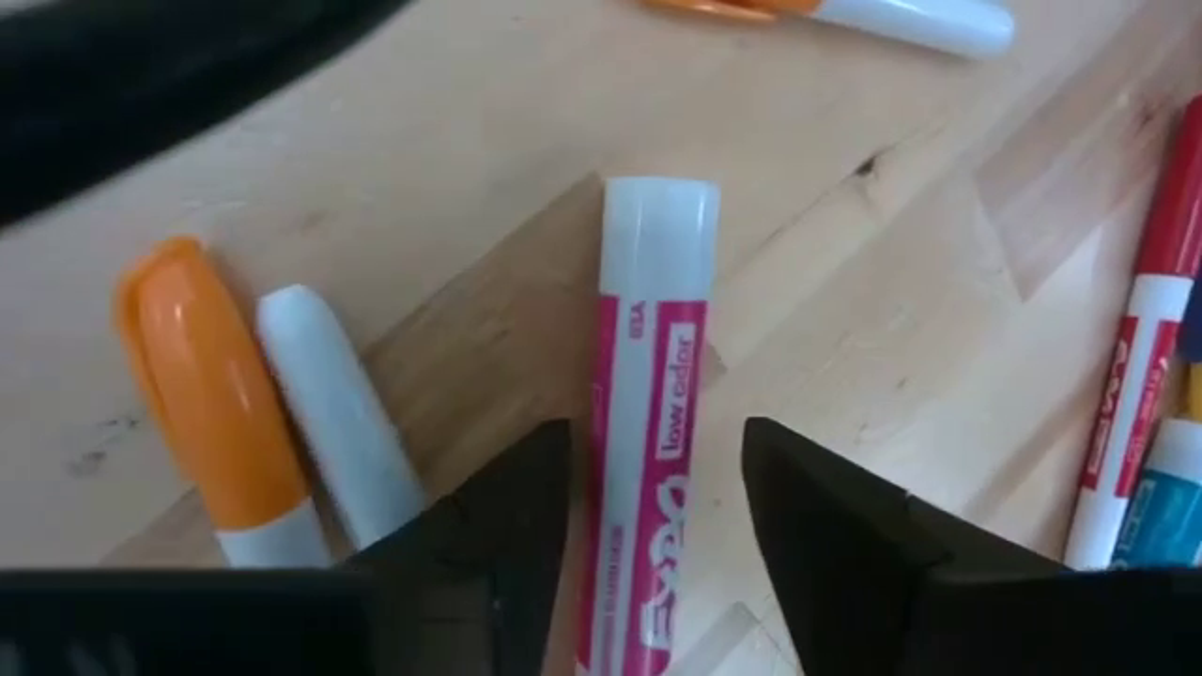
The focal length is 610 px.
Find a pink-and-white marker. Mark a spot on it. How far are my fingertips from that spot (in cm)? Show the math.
Where the fingertips would meet: pixel (661, 450), depth: about 11.0 cm
Pink-and-white marker: pixel (647, 338), depth: about 8.3 cm
Ahead = object depth - fingertip depth = 8.3 - 11.0 = -2.7 cm
Right of the fingertips: about -0.4 cm
Down from the fingertips: about -2.0 cm
Straight-line distance = sqrt(ahead^2 + right^2 + down^2) = sqrt((-2.7)^2 + (-0.4)^2 + (-2.0)^2) = 3.4 cm
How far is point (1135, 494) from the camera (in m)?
0.158
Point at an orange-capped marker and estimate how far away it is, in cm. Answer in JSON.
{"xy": [198, 376], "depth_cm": 7.2}
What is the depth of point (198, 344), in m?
0.072
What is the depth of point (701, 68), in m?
0.093
